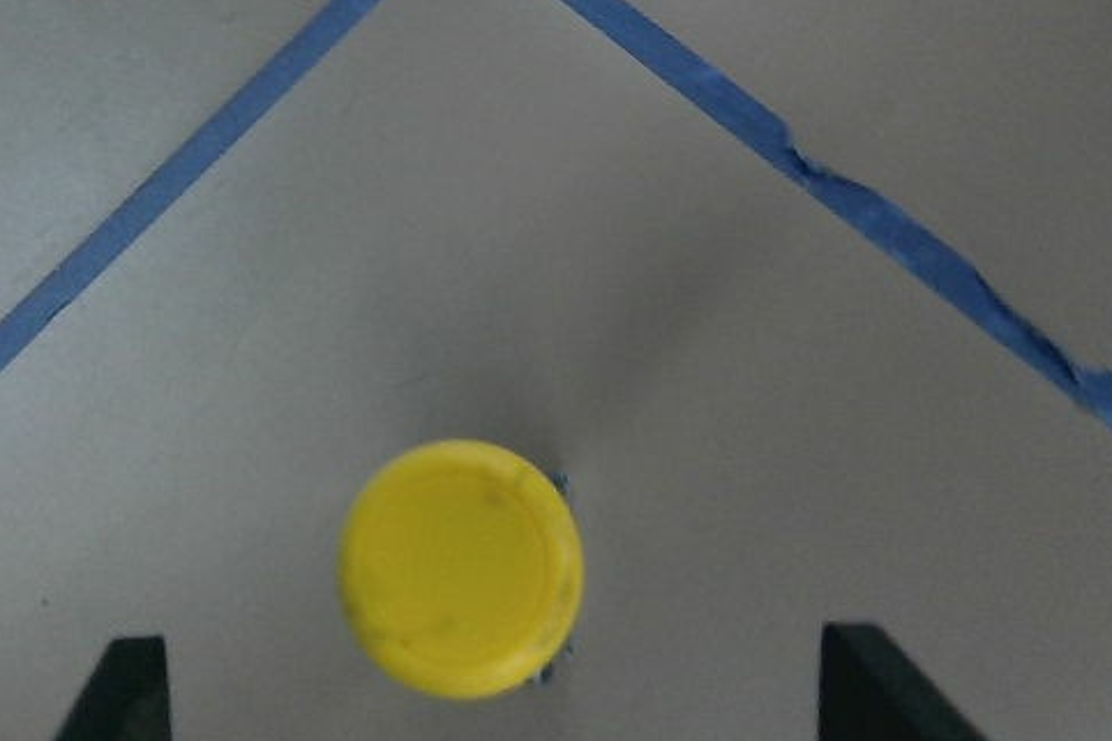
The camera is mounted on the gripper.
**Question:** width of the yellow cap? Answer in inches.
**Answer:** 1.5 in

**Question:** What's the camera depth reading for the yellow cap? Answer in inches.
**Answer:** 6.4 in

